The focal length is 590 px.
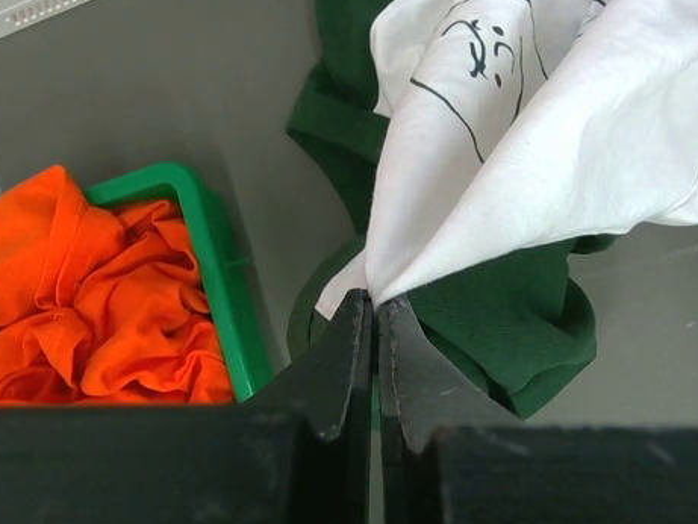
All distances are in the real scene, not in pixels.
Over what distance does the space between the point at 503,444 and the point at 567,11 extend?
28.8 centimetres

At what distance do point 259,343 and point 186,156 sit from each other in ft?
0.42

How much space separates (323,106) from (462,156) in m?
0.19

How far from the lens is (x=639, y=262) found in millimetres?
329

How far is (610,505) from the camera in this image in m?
0.03

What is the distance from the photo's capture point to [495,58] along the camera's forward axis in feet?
0.68

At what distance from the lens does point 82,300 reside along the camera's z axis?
1.051 feet

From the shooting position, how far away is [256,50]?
36.5cm

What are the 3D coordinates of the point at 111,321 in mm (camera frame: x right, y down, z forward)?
(-125, 31, 317)

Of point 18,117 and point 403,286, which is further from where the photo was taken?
point 18,117

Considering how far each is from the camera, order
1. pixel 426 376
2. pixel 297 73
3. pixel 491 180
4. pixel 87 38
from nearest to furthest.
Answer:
1. pixel 426 376
2. pixel 491 180
3. pixel 297 73
4. pixel 87 38

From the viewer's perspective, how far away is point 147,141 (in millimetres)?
388

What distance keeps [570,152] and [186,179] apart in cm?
21.2

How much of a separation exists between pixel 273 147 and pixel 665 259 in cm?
24.1

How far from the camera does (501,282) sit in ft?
0.69

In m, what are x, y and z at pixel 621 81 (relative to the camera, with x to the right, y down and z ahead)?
(0.093, -0.062, 0.194)

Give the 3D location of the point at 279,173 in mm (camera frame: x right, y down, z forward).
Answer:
(-43, -56, 370)

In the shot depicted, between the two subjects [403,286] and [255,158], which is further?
[255,158]

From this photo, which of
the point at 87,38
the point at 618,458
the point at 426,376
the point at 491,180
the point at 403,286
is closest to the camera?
the point at 618,458

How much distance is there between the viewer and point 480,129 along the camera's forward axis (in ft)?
0.62

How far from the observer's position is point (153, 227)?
336 millimetres

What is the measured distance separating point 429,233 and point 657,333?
23.7 cm

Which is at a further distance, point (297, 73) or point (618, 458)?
point (297, 73)
